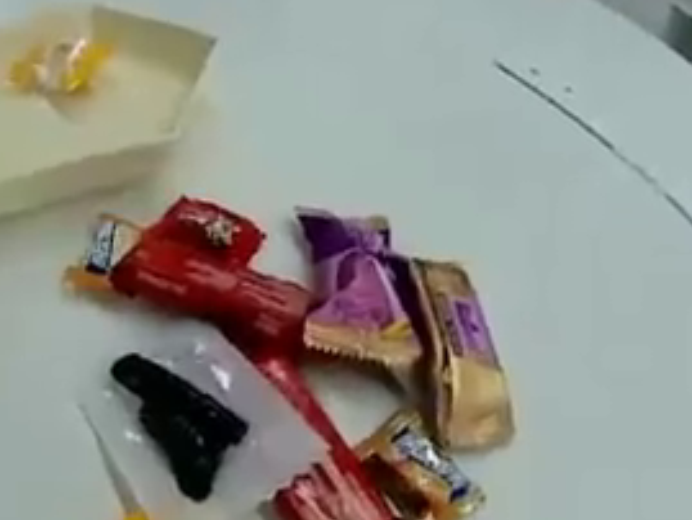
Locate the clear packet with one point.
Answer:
[189, 428]

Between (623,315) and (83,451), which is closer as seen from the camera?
(83,451)

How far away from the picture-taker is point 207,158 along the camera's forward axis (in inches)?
10.54

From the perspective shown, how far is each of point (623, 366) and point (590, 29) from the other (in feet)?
2.003

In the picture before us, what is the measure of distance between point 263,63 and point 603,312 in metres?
0.262

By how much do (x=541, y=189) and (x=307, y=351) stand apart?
0.663ft

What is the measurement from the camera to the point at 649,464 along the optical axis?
0.196m

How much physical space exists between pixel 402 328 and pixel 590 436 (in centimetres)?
9.4

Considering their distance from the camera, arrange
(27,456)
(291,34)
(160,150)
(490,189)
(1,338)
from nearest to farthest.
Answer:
(27,456)
(1,338)
(160,150)
(490,189)
(291,34)

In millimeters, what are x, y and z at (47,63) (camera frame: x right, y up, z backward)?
(-168, 127, -277)

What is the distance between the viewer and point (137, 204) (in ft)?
0.770

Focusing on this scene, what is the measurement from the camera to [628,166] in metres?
0.376

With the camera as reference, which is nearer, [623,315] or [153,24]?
[623,315]

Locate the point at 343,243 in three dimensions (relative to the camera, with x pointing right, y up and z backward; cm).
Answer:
(-0.1, 0.7, -21.6)

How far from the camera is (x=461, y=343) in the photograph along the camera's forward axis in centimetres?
19.1

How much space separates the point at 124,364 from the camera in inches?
6.46

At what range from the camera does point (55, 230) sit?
21.5 cm

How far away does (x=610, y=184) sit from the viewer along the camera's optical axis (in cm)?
34.5
